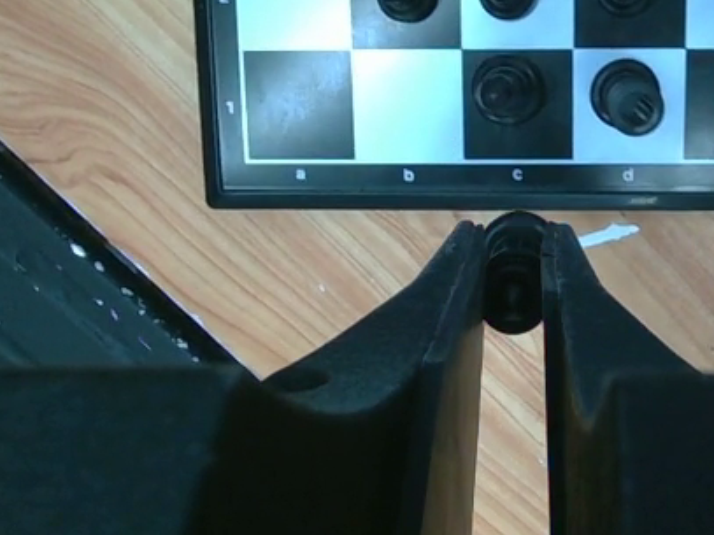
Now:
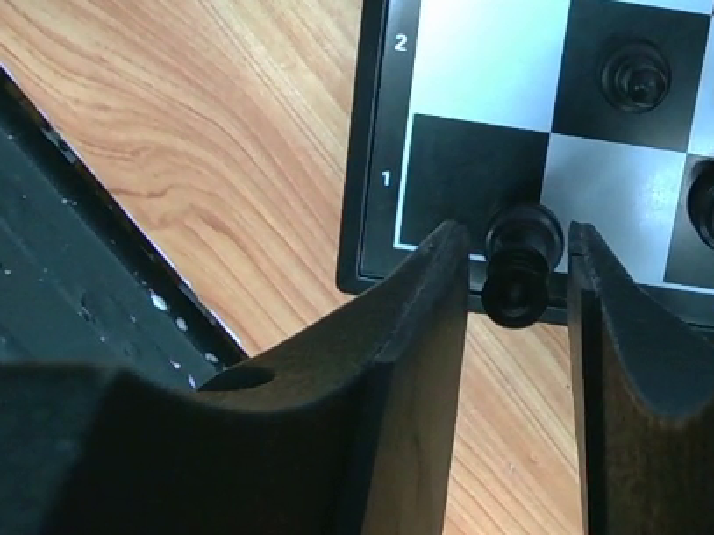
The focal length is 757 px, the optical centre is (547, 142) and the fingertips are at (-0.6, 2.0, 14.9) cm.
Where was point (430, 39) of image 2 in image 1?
out of view
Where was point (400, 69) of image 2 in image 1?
[227, 17]
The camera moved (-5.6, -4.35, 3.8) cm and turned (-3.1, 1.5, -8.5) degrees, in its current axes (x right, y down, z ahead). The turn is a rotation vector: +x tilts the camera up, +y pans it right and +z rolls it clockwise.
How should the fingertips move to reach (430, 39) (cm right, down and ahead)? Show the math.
Match in image 1: out of view, so can't triangulate
Estimated depth ~ 16.8 cm
Right of the camera = (x - centre x) * depth / focal length = (430 - 547) * 16.8 / 757 = -2.6 cm
Down from the camera = (y - centre y) * depth / focal length = (39 - 142) * 16.8 / 757 = -2.3 cm
Offset = (right, down, depth) - fingertips = (-2.6, -2.3, 16.8) - (-0.6, 2.0, 14.9) = (-2.0, -4.3, 1.9) cm
Between the fingers? no
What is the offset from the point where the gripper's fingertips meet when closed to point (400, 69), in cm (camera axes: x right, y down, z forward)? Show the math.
Match in image 1: (227, 17)
Lens distortion: small
With the camera's turn undone = (227, 17) rotated by (3.1, -1.5, 8.5) degrees = (225, -76)
Disparity in x = 225 - 400 = -175 px
Pixels from centre = 225 - 547 = -322 px
Depth = (focal length * move right - pixels from centre * move ahead) / disparity = (757 * (-5.6) - (-322) * 3.8) / (-175) = (-4239.2 - (-1223.6)) / (-175) = -3015.6 / (-175) = 17.2 cm
Right of the camera = (x - centre x) * depth / focal length = (400 - 547) * 17.2 / 757 = -3.3 cm
Down from the camera = (y - centre y) * depth / focal length = (69 - 142) * 17.2 / 757 = -1.7 cm
Offset = (right, down, depth) - fingertips = (-3.3, -1.7, 17.2) - (-0.6, 2.0, 14.9) = (-2.7, -3.7, 2.3) cm
Between the fingers? no
